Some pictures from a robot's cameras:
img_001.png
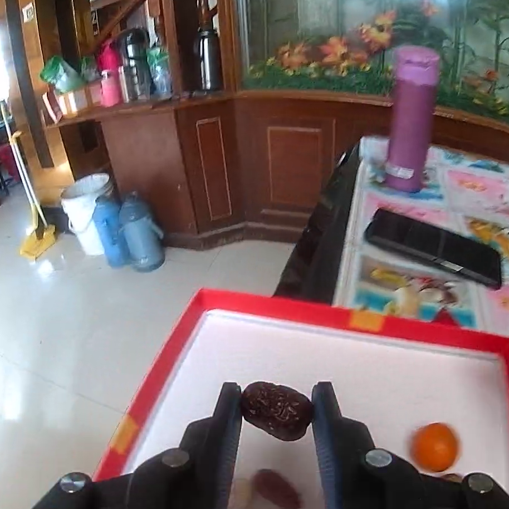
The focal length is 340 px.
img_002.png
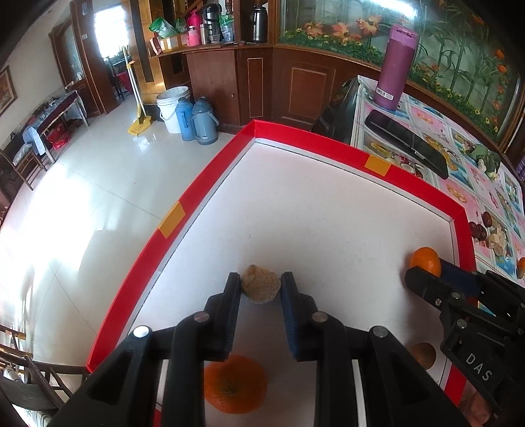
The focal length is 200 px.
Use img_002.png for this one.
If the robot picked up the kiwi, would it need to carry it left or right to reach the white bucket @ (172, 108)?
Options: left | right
left
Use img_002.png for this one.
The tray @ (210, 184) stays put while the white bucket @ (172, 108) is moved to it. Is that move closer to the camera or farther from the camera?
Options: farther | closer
closer
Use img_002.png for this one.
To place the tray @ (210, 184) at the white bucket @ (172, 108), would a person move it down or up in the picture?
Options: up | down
up
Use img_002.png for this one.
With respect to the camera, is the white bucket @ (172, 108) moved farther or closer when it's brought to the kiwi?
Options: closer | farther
closer
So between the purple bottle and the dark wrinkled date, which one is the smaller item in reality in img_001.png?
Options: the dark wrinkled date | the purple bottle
the dark wrinkled date
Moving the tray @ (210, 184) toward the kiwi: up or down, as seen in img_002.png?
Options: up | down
down
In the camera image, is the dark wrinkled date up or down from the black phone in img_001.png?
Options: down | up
down
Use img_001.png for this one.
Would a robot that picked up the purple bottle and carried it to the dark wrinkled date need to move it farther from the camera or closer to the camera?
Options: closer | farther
closer
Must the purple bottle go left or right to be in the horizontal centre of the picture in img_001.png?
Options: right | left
left
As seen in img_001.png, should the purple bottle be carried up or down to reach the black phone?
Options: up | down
down
